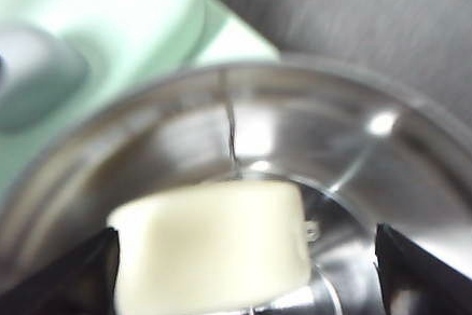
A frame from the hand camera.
(1) Going to the steamer at <455, 169> after the smooth plain bun at <211, 248>, would the gripper head right or left?
Solution: right
(2) Suppose the steamer at <455, 169> got nudged directly away from the smooth plain bun at <211, 248>. Would it move to the right or left in the image?
Solution: right
